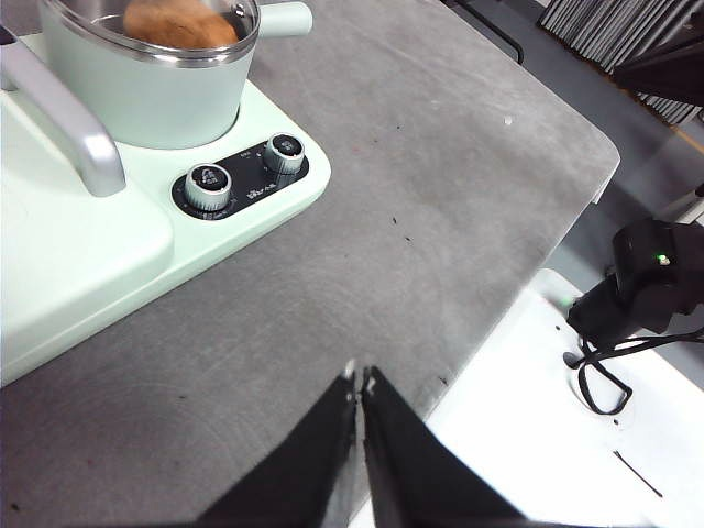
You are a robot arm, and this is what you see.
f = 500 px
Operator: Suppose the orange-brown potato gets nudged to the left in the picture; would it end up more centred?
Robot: No.
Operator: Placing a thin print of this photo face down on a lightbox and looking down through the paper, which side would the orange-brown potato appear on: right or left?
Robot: Right.
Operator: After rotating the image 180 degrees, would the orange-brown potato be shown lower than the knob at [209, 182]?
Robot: Yes.
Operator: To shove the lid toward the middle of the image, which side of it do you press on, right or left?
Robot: Left.
